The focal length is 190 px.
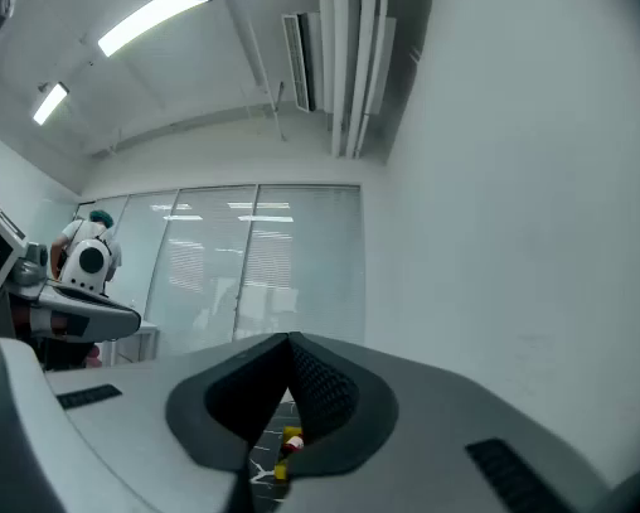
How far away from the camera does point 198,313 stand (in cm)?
162.1

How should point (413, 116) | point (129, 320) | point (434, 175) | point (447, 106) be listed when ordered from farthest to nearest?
point (413, 116), point (434, 175), point (447, 106), point (129, 320)

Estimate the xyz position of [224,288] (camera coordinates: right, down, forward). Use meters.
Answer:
(-0.912, 0.320, 1.692)

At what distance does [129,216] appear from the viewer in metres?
1.916

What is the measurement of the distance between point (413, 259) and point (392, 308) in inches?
19.47

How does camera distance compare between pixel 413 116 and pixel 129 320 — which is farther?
pixel 413 116

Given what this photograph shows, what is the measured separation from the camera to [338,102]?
1.373 meters

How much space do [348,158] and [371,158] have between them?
0.872 ft

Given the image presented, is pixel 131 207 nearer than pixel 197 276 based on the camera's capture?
No

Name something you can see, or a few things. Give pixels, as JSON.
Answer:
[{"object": "bottle", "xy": [290, 441]}]

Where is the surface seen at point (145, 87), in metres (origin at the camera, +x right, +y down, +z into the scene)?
(-2.309, -2.286, 1.326)

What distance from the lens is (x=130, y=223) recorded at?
188.6 centimetres

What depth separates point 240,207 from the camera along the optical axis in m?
1.918

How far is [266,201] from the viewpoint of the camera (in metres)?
1.933

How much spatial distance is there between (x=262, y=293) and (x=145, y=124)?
339.2cm

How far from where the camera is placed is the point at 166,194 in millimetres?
1988

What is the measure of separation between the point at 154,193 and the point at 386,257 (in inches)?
121.35

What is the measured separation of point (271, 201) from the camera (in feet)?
6.338
